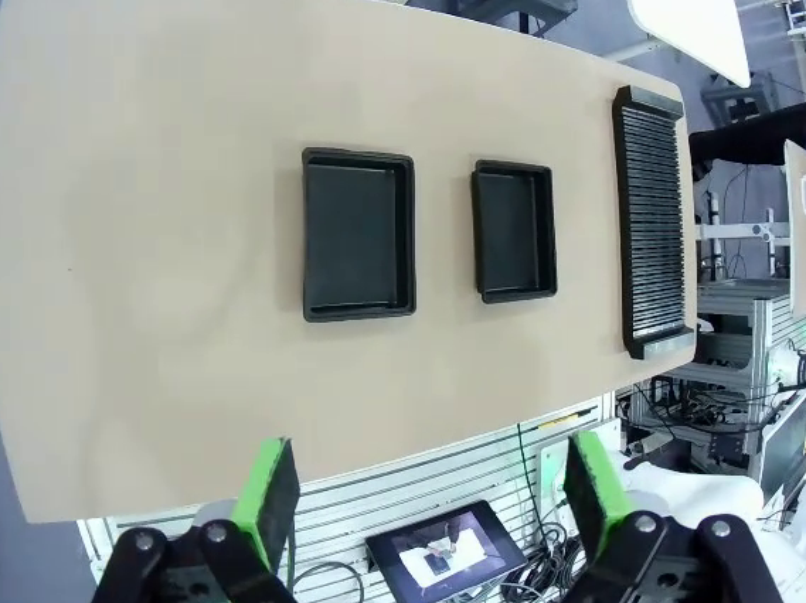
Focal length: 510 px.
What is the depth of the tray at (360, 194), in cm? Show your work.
Actual span ≈ 18.8 cm
Edge pixels: (359, 152), (359, 317)
Span in the image = 317 - 152 = 165 px
Distance = focal length * actual span / span in the image = 510 * 18.8 / 165 = 58.1 cm
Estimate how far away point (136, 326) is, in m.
0.467
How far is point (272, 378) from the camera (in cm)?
54.9
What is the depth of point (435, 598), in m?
0.702
